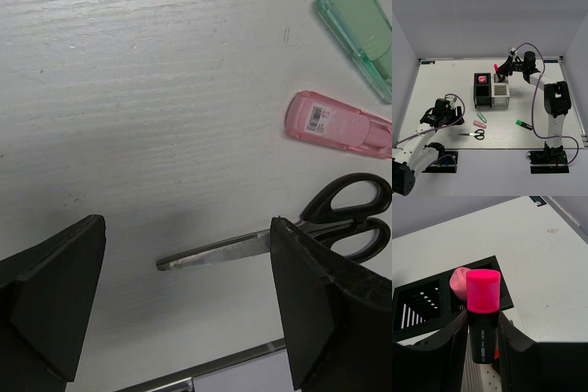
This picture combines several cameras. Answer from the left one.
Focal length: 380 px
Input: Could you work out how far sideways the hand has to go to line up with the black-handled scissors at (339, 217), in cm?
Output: right by 9.4
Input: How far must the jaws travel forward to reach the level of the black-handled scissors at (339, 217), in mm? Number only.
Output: 56
